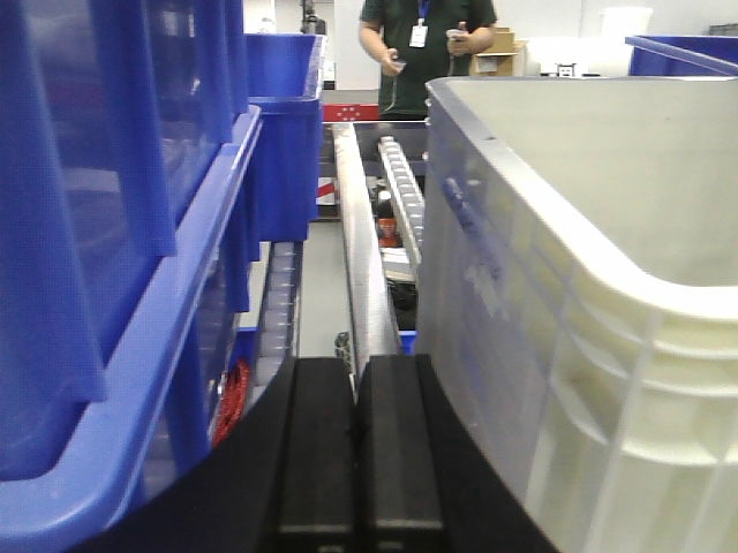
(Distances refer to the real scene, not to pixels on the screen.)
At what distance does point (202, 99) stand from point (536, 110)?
0.232m

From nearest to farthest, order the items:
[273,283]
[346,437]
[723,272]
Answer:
[346,437] < [723,272] < [273,283]

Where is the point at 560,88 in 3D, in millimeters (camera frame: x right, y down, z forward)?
(142, -113, 395)

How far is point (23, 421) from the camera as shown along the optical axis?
6.32 inches

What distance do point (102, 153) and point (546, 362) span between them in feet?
0.567

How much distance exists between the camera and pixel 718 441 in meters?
0.150

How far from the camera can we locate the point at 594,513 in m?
0.166

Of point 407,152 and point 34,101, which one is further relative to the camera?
point 407,152

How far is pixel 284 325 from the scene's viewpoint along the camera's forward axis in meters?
0.513

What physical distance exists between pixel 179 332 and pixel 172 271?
4.1 centimetres

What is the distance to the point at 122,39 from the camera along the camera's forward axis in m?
0.227

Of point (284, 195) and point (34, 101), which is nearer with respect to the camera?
point (34, 101)

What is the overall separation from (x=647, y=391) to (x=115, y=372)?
0.551 feet

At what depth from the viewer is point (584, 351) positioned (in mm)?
153

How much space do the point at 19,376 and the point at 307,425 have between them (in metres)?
0.104

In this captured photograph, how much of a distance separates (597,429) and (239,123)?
1.381ft

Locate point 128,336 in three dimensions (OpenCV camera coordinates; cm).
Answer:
(-8.7, 3.3, 22.0)

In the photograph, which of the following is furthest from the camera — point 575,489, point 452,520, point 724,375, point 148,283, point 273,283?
point 273,283

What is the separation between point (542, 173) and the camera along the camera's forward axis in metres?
0.424

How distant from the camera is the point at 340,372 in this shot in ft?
0.367

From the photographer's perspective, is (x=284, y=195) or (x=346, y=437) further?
(x=284, y=195)

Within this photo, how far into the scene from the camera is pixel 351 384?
0.110 metres

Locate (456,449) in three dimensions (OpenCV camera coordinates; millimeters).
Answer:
(15, 30, 86)
